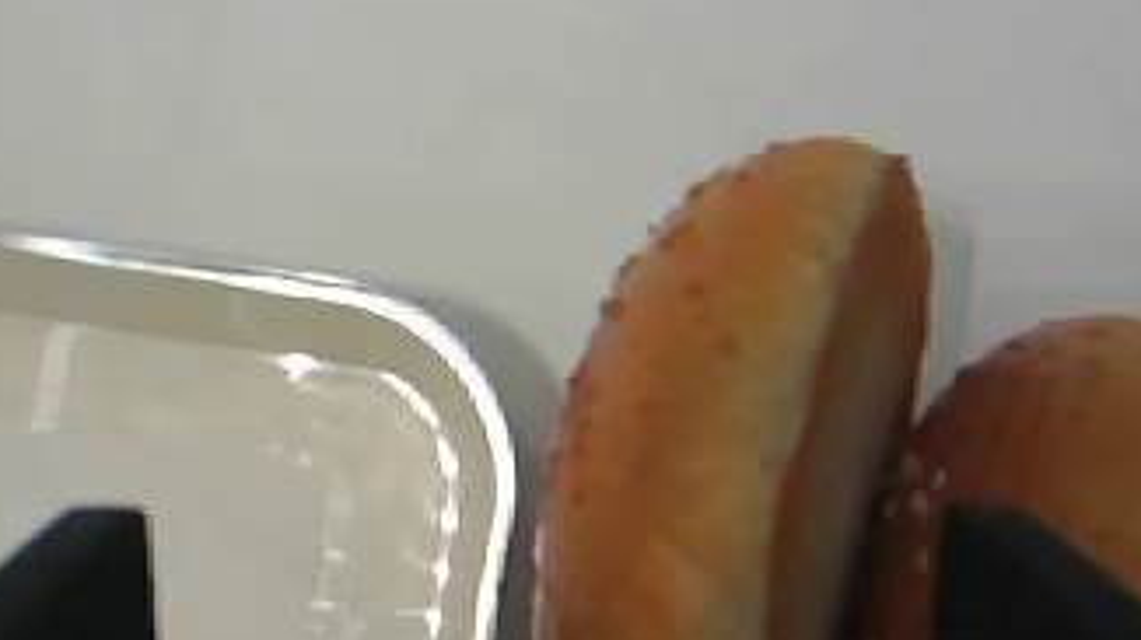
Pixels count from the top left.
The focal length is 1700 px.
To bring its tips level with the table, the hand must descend 13.6 centimeters.
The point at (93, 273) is 2.0 centimeters above the table.
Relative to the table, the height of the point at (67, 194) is 0.0 centimeters.
